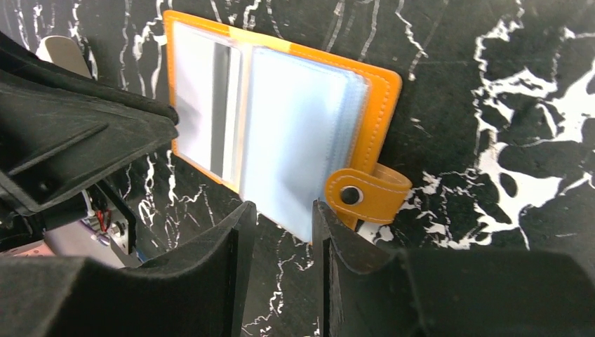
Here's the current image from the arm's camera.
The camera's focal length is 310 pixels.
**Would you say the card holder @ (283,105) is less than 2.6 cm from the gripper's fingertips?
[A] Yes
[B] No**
[B] No

